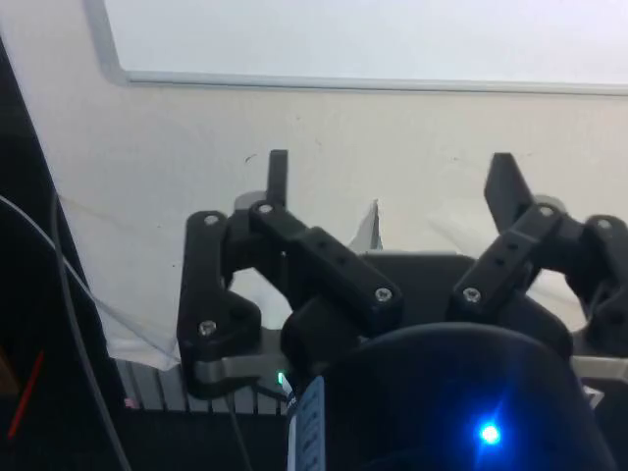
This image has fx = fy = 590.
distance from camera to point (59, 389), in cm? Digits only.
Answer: 133.2
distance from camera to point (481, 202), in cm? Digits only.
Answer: 68.7
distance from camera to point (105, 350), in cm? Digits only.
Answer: 101.9
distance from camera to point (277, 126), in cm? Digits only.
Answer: 62.2
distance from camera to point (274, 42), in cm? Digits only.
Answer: 55.0
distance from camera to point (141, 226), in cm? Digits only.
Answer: 74.2
